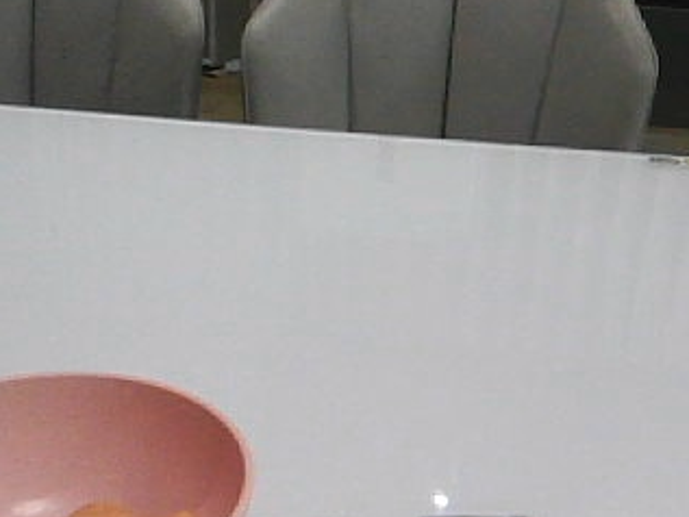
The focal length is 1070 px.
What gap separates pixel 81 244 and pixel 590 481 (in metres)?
0.354

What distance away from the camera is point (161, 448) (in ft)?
1.285

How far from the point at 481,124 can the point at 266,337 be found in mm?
824

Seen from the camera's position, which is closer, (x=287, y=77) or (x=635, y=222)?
(x=635, y=222)

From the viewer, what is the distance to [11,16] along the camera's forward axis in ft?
4.630

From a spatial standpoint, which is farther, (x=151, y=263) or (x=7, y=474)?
(x=151, y=263)

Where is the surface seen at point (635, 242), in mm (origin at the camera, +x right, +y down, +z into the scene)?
(194, -11, 709)

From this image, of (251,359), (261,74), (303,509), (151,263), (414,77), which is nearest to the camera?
(303,509)

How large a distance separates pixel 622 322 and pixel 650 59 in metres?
0.680

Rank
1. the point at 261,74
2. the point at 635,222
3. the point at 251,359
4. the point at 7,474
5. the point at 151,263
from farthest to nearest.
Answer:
the point at 261,74 → the point at 635,222 → the point at 151,263 → the point at 251,359 → the point at 7,474

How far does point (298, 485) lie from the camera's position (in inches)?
17.23

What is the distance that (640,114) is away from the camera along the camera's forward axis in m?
1.202

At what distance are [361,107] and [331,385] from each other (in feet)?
2.804

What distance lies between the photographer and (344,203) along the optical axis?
752mm

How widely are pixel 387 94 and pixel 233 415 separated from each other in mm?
897

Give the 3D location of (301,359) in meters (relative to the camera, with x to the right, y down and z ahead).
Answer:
(-0.022, 0.051, 0.539)

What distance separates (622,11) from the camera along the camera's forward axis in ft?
4.000

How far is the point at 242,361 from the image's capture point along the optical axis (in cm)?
53.4

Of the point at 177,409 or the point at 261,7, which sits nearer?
the point at 177,409

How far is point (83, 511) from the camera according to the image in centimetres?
38.7

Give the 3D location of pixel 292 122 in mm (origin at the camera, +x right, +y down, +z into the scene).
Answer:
(-61, -160, 1277)

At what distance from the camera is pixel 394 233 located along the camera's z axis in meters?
0.705

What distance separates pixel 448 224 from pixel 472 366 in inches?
7.78
